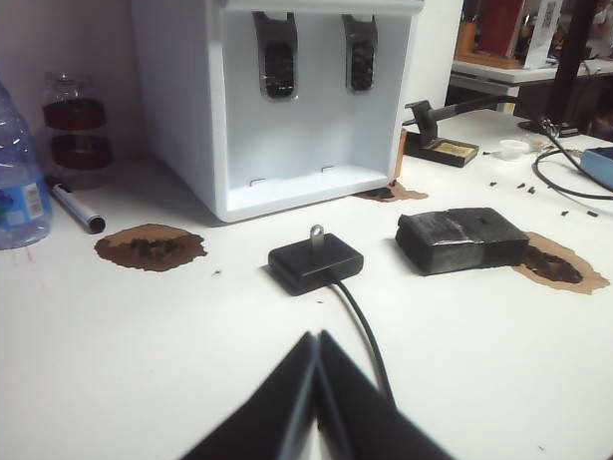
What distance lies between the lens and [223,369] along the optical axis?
0.31 meters

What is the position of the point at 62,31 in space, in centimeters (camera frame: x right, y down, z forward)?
(-29.0, -23.6, 54.7)

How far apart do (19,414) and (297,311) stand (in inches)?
7.66

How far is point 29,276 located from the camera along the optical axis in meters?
0.40

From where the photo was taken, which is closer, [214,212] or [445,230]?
[445,230]

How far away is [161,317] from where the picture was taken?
357 millimetres

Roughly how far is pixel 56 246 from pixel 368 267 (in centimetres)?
30.3

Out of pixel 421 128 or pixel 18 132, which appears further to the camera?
pixel 421 128

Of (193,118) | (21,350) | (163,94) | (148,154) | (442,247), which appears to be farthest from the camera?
(148,154)

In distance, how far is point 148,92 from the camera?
1.965ft

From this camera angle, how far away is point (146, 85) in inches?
23.63

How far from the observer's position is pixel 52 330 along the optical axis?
0.34 metres

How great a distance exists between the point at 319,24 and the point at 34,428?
1.384 ft

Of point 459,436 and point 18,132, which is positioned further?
point 18,132

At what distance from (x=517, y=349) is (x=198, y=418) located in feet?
0.77

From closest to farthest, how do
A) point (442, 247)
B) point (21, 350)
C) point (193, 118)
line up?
point (21, 350), point (442, 247), point (193, 118)

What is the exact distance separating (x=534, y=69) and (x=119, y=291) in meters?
1.38

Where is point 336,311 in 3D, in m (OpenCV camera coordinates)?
(0.024, 0.067, 0.367)

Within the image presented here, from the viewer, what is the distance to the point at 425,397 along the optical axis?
294 mm

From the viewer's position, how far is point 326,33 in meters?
0.48

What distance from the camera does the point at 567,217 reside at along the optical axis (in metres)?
0.55

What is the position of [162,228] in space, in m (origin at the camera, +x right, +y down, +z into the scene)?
(-0.152, -0.002, 0.483)

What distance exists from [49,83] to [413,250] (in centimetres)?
45.5
